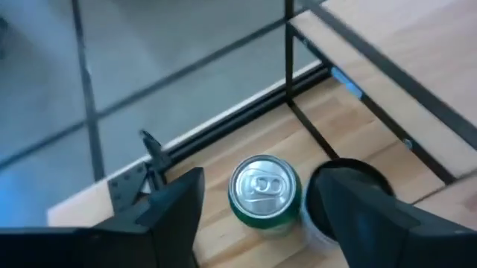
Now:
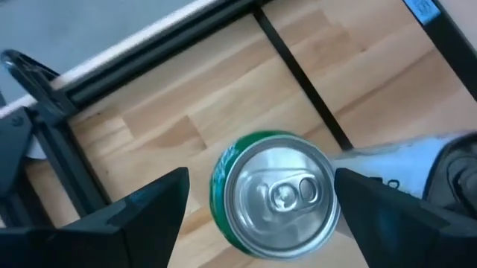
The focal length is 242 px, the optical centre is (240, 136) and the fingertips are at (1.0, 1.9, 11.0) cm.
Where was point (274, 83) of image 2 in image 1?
[302, 146]
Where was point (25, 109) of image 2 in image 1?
[144, 163]
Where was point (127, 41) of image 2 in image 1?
[203, 124]
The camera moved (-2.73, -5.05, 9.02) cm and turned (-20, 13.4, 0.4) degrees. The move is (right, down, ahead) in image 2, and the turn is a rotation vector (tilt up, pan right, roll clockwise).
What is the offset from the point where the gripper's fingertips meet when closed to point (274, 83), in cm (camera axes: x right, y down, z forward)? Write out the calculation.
In image 1: (302, 146)
Lens distortion: small
Without the rotation = (302, 146) rotated by (20, -13.4, -0.4) degrees = (245, 60)
Disparity in x = 245 - 274 = -29 px
Pixels from centre = 245 - 240 = 5 px
Depth = (focal length * move right - pixels from centre * move ahead) / disparity = (242 * (-2.73) - 5 * 9.02) / (-29) = (-660.66 - 45.1) / (-29) = -705.76 / (-29) = 24.3 cm
Right of the camera = (x - centre x) * depth / focal length = (274 - 240) * 24.3 / 242 = 3.4 cm
Down from the camera = (y - centre y) * depth / focal length = (83 - 136) * 24.3 / 242 = -5.3 cm
Offset = (right, down, depth) - fingertips = (3.4, -5.3, 24.3) - (1.0, 1.9, 11.0) = (2.4, -7.2, 13.3) cm
If I closed now, would that point be between the fingertips? no
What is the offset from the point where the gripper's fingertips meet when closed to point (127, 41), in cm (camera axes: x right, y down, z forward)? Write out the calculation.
In image 1: (203, 124)
Lens distortion: small
Without the rotation = (203, 124) rotated by (20, -13.4, -0.4) degrees = (135, 30)
Disparity in y = 30 - 41 = -11 px
Pixels from centre = 30 - 136 = -106 px
Depth = (focal length * move down - pixels from centre * move ahead) / disparity = (242 * (-5.05) - (-106) * 9.02) / (-11) = (-1222.1 - (-956.12)) / (-11) = -265.98 / (-11) = 24.2 cm
Right of the camera ≈ -11.5 cm
Down from the camera ≈ -9.6 cm
Offset = (right, down, depth) - fingertips = (-11.5, -9.6, 24.2) - (1.0, 1.9, 11.0) = (-12.5, -11.5, 13.2) cm
If I closed now, would that point be between the fingertips? no
